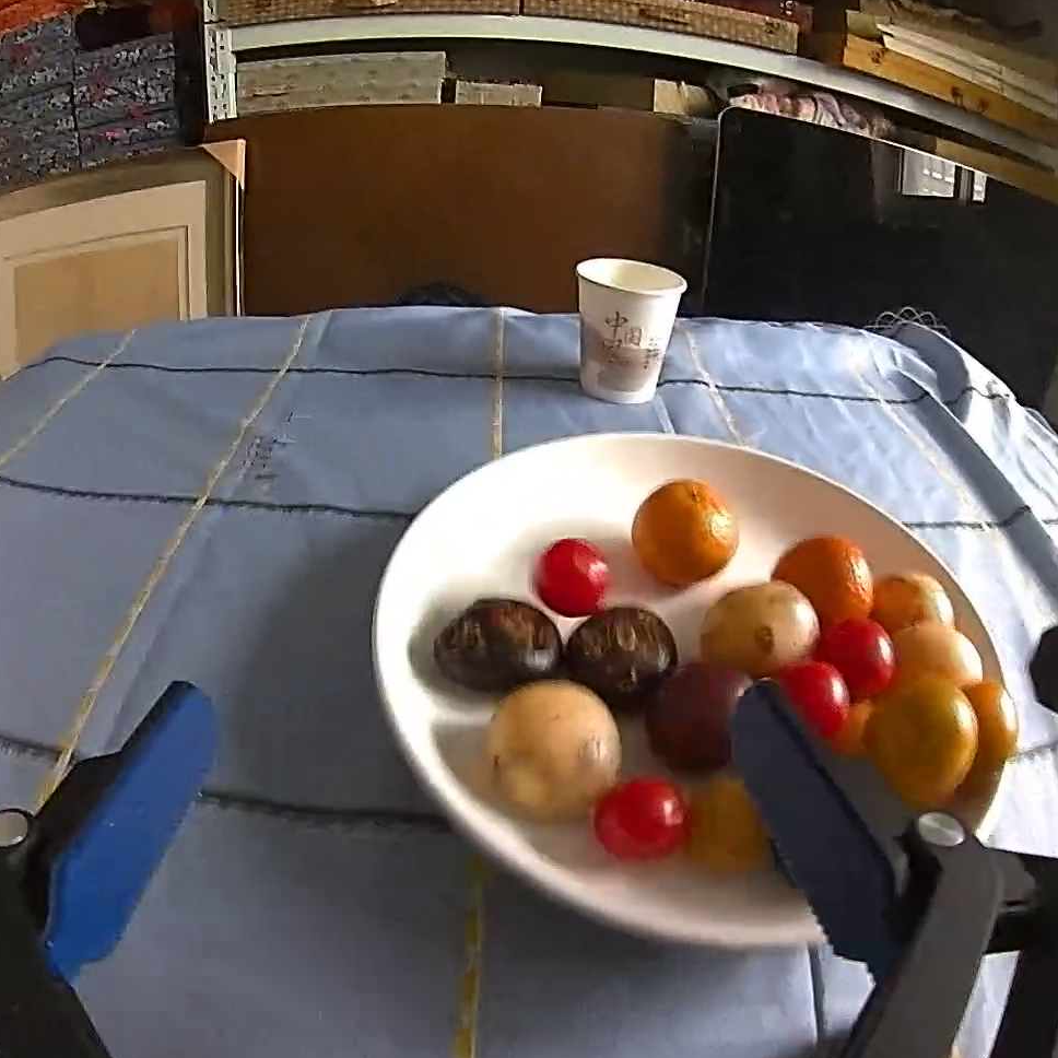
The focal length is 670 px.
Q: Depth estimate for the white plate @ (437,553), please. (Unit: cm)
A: 27.2 centimeters from the camera.
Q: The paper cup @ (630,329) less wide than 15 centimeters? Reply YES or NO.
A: YES.
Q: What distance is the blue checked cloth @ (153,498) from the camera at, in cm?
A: About 34.5 centimeters.
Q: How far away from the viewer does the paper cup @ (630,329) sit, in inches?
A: Around 16.1 inches.
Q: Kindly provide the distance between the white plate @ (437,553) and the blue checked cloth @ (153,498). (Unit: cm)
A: It's about 18.0 centimeters.
